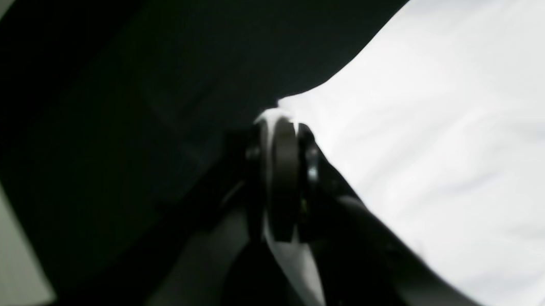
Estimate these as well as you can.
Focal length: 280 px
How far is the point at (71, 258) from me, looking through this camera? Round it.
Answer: Its depth is about 29 cm.
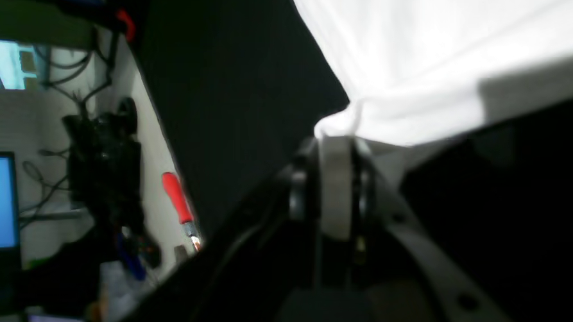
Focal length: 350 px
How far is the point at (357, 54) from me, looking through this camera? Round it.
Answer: Its depth is about 23 cm.
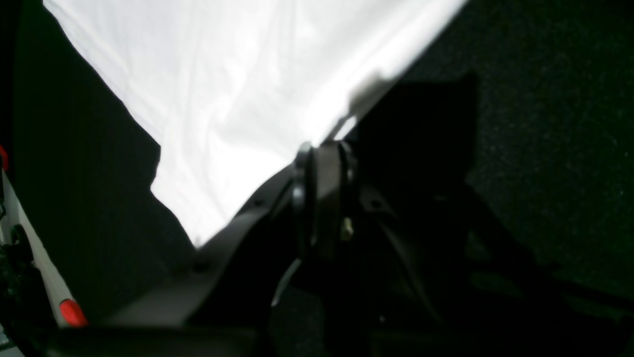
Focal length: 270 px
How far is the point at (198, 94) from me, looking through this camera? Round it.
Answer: Its depth is about 15 cm.
